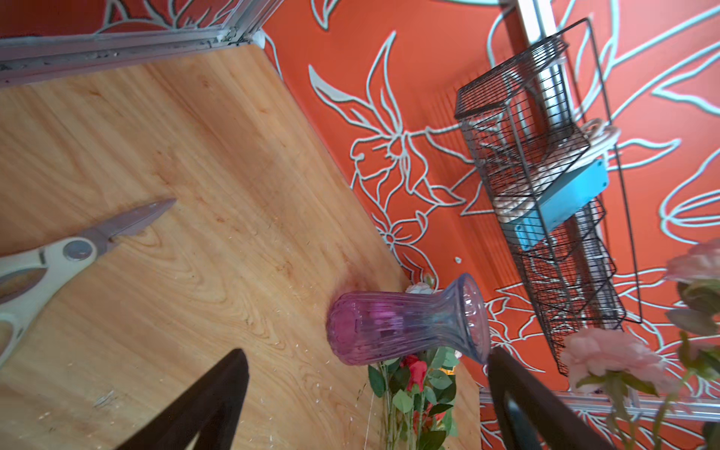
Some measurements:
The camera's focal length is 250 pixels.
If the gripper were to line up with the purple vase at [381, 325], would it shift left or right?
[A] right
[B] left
[A] right
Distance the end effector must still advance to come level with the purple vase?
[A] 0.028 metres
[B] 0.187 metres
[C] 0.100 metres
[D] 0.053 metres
[B] 0.187 metres
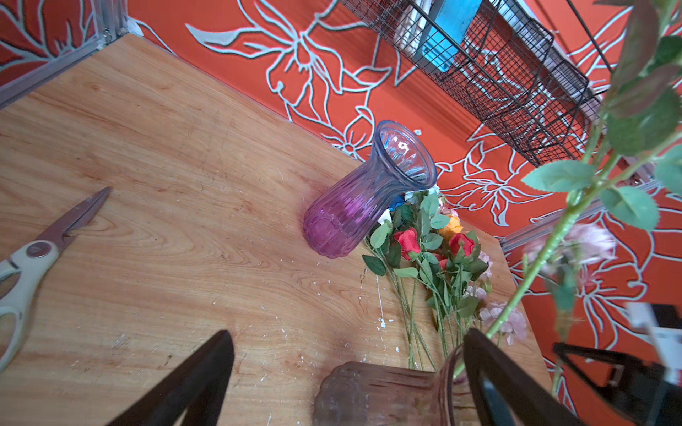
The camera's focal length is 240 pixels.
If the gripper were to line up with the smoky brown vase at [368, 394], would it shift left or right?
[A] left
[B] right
[B] right
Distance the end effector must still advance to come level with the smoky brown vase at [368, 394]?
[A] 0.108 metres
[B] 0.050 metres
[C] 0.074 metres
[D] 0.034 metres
[C] 0.074 metres
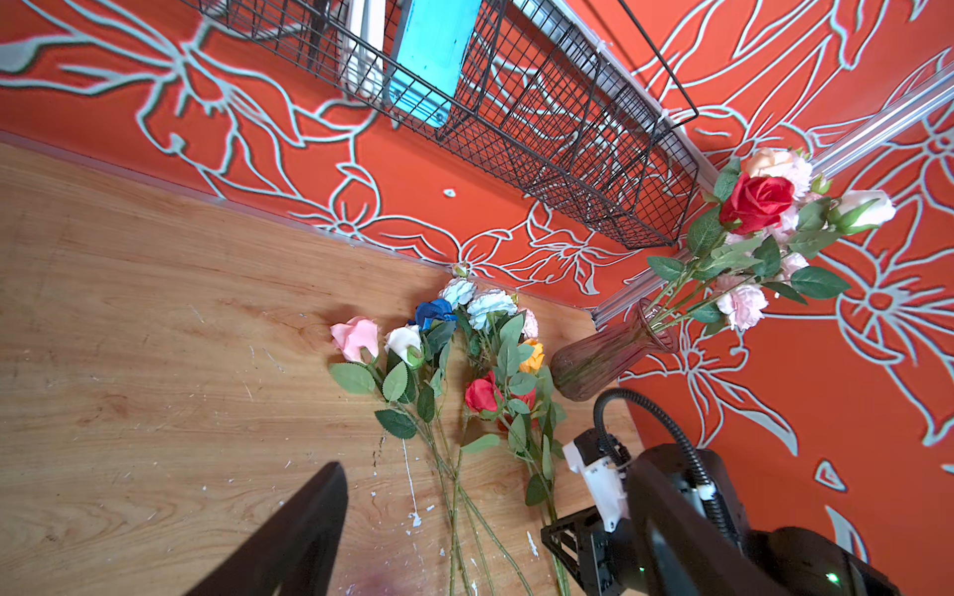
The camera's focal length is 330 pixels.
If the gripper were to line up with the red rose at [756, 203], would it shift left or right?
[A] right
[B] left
[A] right
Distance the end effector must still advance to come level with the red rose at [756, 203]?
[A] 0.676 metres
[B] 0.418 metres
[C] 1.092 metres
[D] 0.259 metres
[D] 0.259 metres
